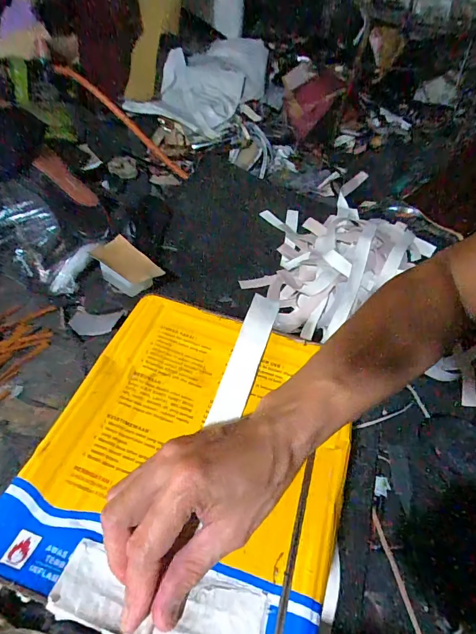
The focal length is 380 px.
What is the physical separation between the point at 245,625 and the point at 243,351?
201 millimetres

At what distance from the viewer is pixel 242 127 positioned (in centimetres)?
113.2

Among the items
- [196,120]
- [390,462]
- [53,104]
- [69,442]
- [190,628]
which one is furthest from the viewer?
[196,120]

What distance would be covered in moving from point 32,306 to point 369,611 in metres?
0.741

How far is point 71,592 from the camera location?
0.226 metres

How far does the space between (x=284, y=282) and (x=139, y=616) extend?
63.4 centimetres

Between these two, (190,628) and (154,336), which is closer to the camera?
(190,628)

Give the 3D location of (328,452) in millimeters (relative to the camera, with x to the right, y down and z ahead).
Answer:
(74, 112, 310)

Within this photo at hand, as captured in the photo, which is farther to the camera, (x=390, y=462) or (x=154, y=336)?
(x=390, y=462)

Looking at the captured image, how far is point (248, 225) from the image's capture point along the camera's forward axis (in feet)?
3.095

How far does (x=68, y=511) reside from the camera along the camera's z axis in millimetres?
262

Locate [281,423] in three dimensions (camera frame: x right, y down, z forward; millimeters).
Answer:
(30, 74, 264)

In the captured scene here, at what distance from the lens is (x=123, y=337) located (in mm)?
363

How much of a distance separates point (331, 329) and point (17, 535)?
0.556 metres

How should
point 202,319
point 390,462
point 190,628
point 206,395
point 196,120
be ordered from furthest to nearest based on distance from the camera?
point 196,120, point 390,462, point 202,319, point 206,395, point 190,628

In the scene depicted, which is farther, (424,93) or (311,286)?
(424,93)

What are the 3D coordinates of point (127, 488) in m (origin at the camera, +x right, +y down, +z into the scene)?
(-0.068, 0.105, 0.231)

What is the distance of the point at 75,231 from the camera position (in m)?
0.802

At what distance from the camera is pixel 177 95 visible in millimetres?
1177

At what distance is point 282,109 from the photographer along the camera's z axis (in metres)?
1.240

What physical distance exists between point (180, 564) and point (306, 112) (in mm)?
1347

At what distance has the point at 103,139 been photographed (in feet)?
3.288

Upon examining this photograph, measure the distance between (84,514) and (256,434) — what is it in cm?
13.3
